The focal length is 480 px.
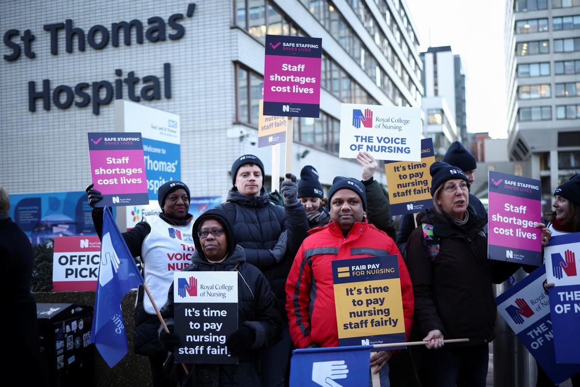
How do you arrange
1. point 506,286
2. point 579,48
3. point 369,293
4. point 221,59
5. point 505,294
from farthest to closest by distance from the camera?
1. point 579,48
2. point 221,59
3. point 506,286
4. point 505,294
5. point 369,293

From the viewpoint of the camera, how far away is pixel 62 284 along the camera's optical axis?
214 inches

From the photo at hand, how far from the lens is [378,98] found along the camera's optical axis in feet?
106

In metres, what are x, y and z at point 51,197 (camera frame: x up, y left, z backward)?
(-0.13, 7.26, -14.69)

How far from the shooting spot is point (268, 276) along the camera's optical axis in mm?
3846

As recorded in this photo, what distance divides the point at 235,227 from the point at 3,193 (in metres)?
1.68

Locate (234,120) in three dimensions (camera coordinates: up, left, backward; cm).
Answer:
(210, 160, -1392)

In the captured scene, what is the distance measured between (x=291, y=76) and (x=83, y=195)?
1143 cm

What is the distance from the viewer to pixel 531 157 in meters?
62.7

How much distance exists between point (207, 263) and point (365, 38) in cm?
2791

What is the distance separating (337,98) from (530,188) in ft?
65.5

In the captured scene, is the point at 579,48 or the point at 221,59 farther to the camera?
the point at 579,48

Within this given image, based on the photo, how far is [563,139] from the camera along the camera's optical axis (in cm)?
6091

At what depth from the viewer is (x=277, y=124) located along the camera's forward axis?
5406 mm

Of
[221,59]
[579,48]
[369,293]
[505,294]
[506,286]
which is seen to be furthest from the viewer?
[579,48]

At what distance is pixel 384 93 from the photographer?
35.2 metres

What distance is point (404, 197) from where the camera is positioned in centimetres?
479

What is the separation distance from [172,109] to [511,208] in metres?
12.1

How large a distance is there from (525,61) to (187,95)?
6026cm

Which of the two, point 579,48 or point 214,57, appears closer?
point 214,57

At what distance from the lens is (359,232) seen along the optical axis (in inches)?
134

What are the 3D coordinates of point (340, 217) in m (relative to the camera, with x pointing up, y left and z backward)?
(-0.17, -0.35, -3.42)

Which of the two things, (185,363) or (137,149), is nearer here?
(185,363)
